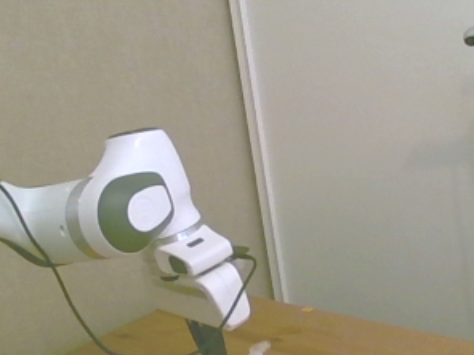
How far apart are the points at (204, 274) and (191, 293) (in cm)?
6.1
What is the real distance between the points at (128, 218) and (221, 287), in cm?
14.1
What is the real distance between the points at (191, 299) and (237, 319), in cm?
7.9
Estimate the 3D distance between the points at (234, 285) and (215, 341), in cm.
12.0
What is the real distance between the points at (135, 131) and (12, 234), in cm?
17.7
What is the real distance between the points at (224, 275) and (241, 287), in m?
0.025
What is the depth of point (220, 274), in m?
0.750
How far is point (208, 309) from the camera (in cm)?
77.4
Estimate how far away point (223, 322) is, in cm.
75.8
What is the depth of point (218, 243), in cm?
76.1
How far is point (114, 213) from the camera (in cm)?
66.5
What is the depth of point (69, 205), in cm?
68.1
